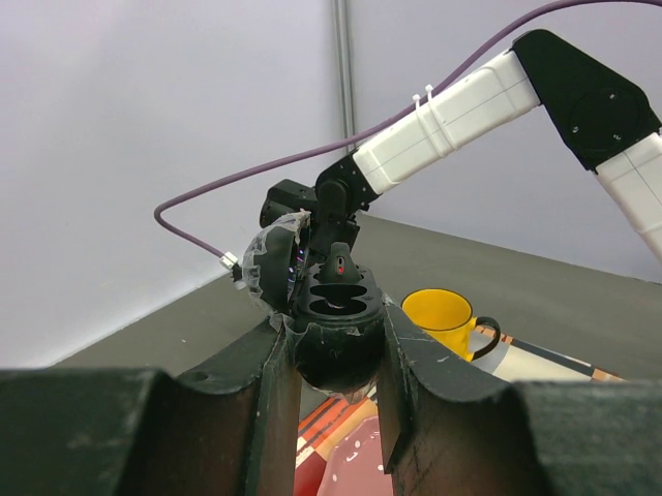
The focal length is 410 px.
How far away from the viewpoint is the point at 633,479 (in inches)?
1.16

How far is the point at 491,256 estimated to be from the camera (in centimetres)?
78.0

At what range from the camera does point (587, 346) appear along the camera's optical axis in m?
0.541

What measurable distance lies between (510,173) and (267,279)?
0.802m

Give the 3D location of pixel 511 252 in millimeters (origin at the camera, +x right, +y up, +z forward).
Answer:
(342, -8, 786)

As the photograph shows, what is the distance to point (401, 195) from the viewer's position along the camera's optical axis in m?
1.001

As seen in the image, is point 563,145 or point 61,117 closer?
point 61,117

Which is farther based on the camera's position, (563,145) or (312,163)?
(312,163)

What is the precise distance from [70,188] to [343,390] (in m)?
0.648

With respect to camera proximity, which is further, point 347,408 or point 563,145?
point 563,145

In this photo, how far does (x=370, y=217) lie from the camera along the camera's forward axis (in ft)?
3.285

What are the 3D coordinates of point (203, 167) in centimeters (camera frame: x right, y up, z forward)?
(-25.0, 15.2, 75.8)

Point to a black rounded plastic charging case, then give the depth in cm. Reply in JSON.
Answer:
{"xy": [336, 346], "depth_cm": 10.0}

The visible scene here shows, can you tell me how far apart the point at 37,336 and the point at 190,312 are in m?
0.225

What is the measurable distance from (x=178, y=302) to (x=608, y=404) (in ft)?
2.520

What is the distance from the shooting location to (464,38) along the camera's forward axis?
764 mm

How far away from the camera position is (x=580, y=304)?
624 millimetres

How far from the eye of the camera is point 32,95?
1.773 ft
